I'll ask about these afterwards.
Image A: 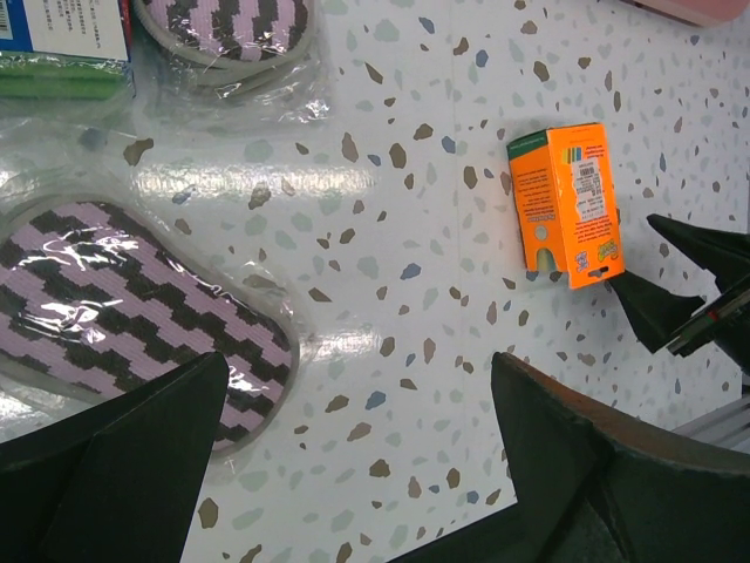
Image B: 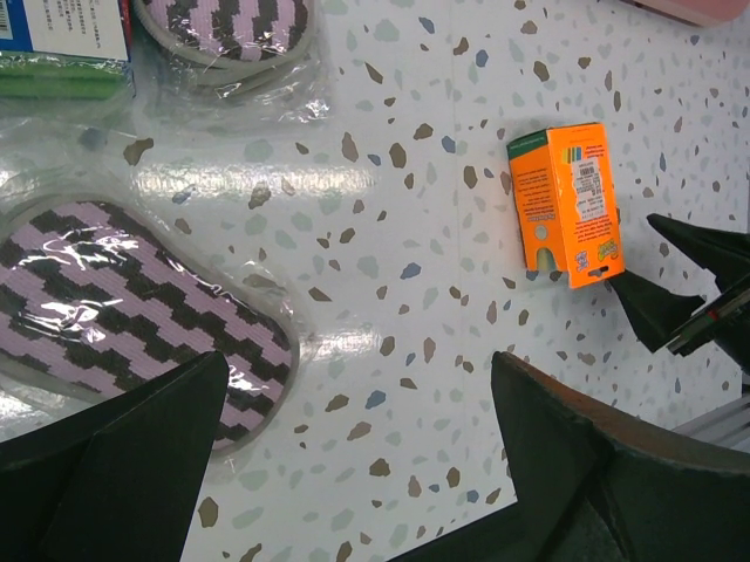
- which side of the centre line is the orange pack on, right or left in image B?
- Right
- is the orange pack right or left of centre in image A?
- Right
